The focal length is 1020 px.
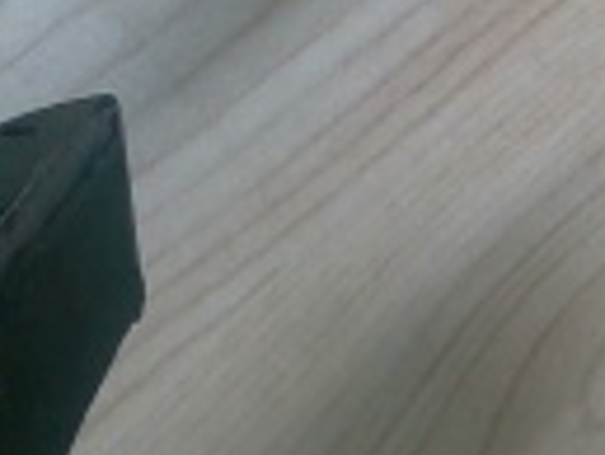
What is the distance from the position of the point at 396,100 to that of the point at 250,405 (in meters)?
0.047

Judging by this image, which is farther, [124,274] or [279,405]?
[279,405]

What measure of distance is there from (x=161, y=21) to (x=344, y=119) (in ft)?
0.098

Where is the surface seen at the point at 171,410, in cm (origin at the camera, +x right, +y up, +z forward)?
(-1.7, -2.5, 14.3)

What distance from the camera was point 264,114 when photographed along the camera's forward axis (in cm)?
14.7

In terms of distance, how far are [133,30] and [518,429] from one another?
0.078m

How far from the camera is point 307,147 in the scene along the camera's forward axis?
0.146m

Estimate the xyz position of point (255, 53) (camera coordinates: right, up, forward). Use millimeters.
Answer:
(-6, 25, 148)

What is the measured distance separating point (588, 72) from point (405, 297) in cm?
4.2

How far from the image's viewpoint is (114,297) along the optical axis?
104mm

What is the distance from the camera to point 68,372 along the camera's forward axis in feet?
0.306

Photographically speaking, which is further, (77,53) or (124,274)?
(77,53)

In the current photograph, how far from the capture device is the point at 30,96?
15.0cm

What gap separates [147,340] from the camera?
14.5cm

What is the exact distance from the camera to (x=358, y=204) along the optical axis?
0.144 metres

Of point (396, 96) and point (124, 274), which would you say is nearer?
point (124, 274)

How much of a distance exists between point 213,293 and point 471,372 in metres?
0.037

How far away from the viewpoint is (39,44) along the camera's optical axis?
0.151 meters

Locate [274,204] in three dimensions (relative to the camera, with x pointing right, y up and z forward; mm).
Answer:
(-3, 3, 145)

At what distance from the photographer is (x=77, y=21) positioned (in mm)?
151
